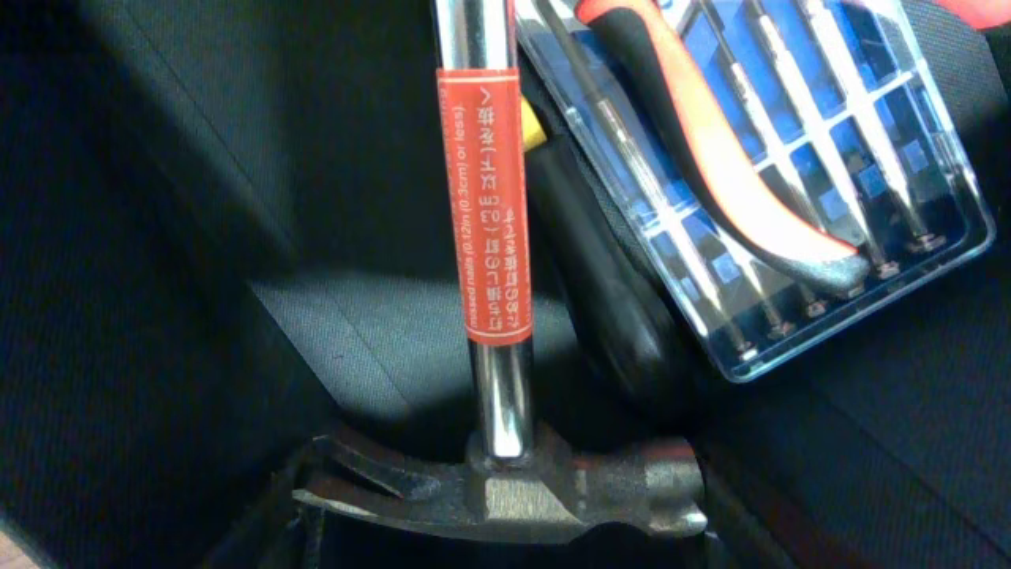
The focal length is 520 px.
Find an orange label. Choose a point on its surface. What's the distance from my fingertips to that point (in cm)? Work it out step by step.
Where the fingertips would meet: pixel (503, 466), depth ~ 9.5 cm
Orange label: pixel (479, 92), depth ~ 5.8 cm
Forward = object depth - fingertip depth = 5.8 - 9.5 = -3.7 cm
Right of the fingertips ~ -0.2 cm
Down from the fingertips ~ -5.5 cm
Straight-line distance = sqrt(forward**2 + right**2 + down**2) = sqrt((-3.7)**2 + (-0.2)**2 + (-5.5)**2) = 6.6 cm
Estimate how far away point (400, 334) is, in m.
0.14
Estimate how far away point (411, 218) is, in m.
0.14
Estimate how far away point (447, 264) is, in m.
0.14
